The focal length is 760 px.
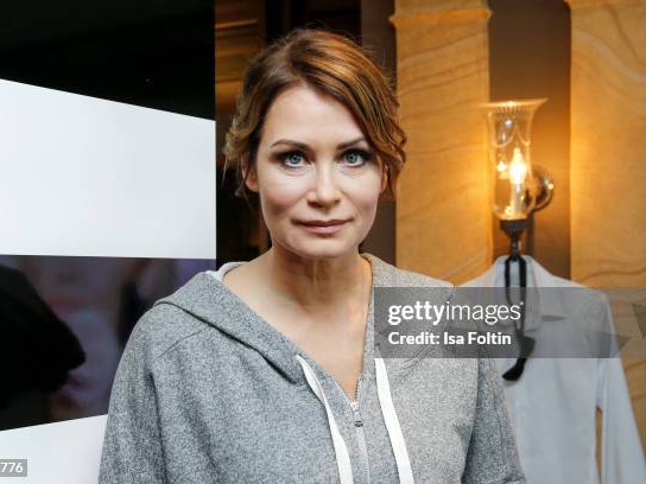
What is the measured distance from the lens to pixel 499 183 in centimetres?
251

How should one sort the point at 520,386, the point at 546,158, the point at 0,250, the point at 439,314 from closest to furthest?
the point at 0,250 → the point at 439,314 → the point at 520,386 → the point at 546,158

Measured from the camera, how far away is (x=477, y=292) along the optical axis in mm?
2388

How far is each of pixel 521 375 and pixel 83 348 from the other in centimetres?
144

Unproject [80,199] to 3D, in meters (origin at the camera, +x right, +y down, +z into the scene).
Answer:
(-0.40, -0.07, 1.24)

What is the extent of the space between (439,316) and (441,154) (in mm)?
1575

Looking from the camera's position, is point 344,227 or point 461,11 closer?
point 344,227

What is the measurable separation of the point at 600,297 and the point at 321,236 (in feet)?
4.58

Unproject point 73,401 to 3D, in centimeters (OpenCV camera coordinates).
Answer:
(-40, 26, 122)

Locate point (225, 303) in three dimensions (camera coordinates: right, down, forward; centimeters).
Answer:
(-15, 10, 119)

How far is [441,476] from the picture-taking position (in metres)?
1.17

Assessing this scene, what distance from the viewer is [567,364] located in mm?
2228

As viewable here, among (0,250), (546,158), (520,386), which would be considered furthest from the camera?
(546,158)

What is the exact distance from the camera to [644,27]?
2.52 m

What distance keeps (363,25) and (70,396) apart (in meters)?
2.22

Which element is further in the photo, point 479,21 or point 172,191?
point 479,21

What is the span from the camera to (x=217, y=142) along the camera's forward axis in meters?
3.59

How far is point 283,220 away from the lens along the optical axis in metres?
1.13

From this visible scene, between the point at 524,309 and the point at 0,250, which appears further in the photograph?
the point at 524,309

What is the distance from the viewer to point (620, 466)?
2.20 metres

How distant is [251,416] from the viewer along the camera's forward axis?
1.10 m

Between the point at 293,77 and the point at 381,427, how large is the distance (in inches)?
21.3

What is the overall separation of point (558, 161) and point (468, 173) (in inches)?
12.3
